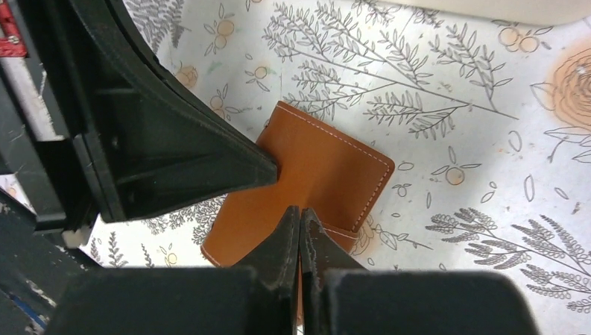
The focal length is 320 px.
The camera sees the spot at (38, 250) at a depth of 263 millimetres.
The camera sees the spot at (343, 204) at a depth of 169 millimetres.
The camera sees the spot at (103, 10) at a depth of 116 millimetres.
